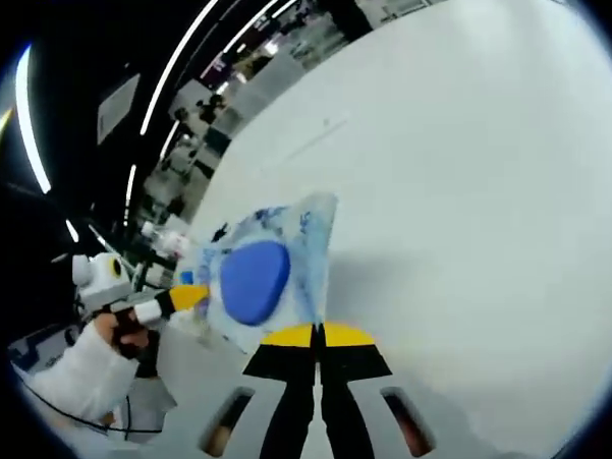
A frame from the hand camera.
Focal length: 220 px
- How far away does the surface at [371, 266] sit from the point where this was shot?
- 18.2 cm
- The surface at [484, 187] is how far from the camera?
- 13.0 cm
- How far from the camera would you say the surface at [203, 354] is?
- 31.4 cm
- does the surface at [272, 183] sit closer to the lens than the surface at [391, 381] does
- nope
